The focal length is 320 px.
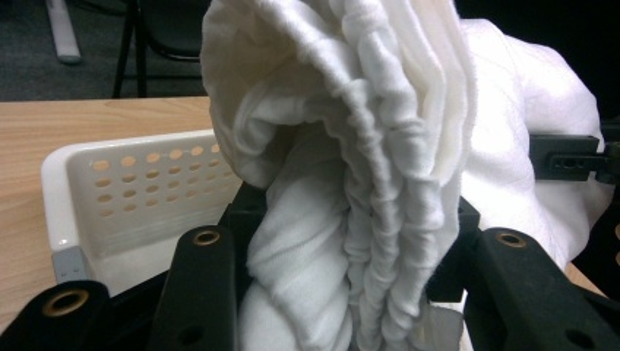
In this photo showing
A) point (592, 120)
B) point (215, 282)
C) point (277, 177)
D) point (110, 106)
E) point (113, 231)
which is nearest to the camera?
point (215, 282)

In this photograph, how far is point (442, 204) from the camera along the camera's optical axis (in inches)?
2.45

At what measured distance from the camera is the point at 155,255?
23.5 cm

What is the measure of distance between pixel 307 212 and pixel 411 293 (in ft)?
0.094

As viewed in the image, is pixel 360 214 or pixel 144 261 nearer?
pixel 360 214

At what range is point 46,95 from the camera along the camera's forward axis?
1.039 metres

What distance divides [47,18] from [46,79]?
42.9cm

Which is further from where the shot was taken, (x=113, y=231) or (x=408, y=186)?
(x=113, y=231)

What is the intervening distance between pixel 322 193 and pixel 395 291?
0.090 feet

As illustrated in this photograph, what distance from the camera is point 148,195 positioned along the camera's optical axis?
0.229m

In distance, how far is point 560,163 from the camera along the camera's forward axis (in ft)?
0.513

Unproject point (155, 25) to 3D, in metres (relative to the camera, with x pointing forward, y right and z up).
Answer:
(0.750, -0.365, 0.357)

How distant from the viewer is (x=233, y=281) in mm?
60

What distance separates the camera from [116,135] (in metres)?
0.297

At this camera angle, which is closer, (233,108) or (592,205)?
(233,108)

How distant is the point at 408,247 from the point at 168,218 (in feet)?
0.750

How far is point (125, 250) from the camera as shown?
0.229 m

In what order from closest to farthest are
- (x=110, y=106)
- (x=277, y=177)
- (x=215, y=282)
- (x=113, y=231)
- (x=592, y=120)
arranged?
(x=215, y=282) < (x=277, y=177) < (x=592, y=120) < (x=113, y=231) < (x=110, y=106)

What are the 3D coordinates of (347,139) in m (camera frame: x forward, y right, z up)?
(0.066, 0.008, 0.007)

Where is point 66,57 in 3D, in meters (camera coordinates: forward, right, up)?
(1.167, -0.900, 0.436)

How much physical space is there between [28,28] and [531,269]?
1726 mm

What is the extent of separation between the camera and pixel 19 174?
0.789 feet
